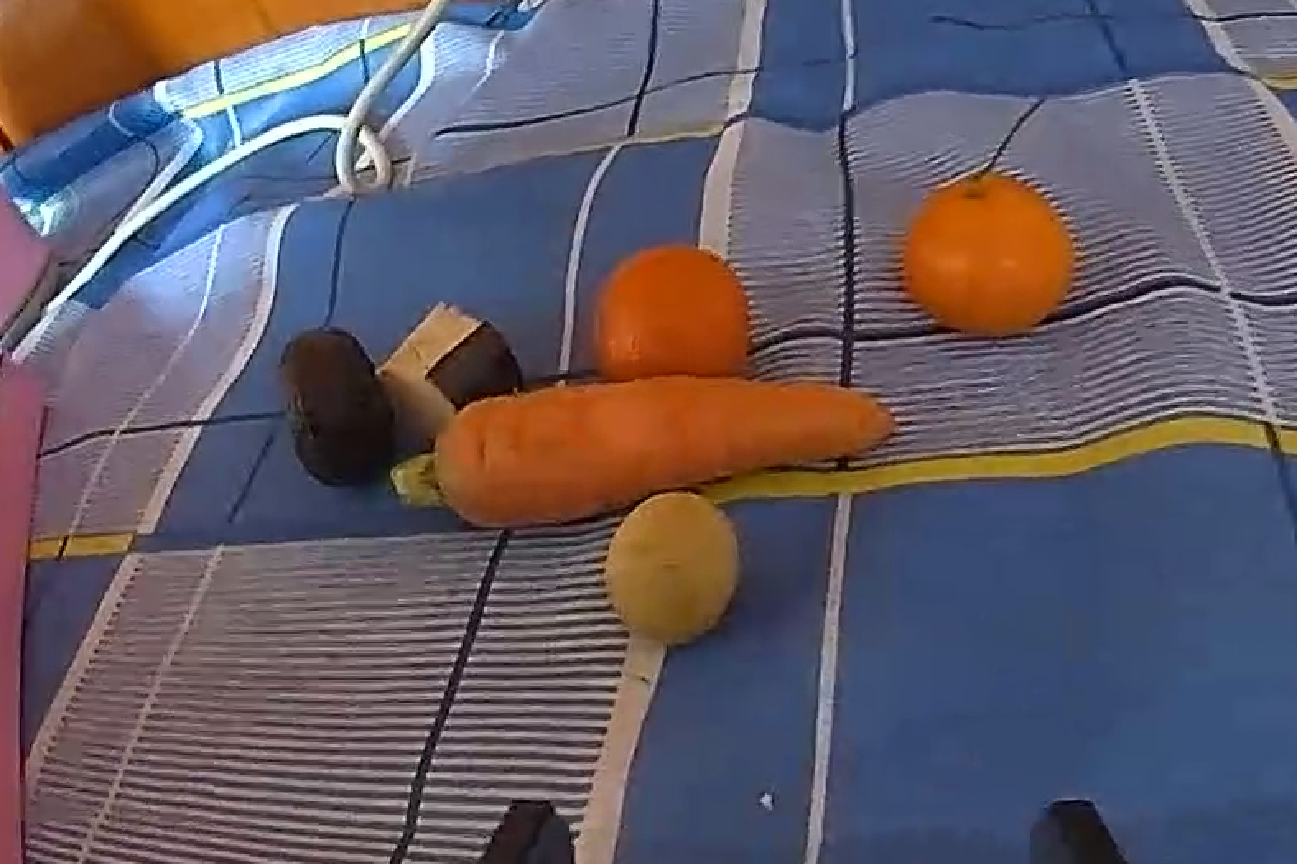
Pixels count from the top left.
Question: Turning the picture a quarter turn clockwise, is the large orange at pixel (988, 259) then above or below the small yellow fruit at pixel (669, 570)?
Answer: below

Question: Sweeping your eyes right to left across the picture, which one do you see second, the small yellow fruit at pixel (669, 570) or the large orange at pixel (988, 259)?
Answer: the small yellow fruit

